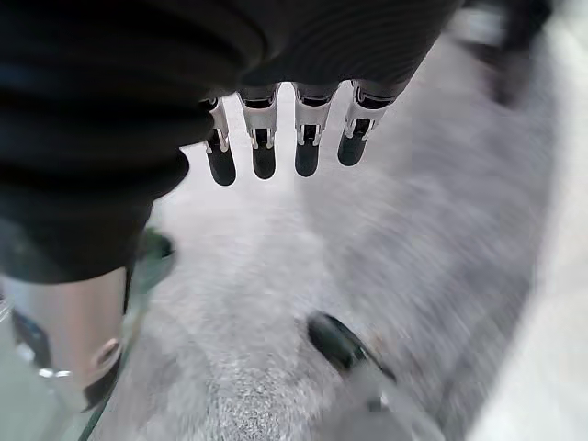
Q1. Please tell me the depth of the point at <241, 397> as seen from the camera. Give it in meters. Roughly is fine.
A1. 0.59

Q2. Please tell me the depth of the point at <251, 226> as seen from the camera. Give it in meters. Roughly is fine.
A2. 0.71

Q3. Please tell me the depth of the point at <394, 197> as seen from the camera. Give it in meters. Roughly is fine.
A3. 0.70

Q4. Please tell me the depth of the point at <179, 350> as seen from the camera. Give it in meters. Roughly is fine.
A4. 0.63

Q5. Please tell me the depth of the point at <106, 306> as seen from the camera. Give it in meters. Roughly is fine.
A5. 0.06

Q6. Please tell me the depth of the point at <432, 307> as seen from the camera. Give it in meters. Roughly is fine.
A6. 0.60

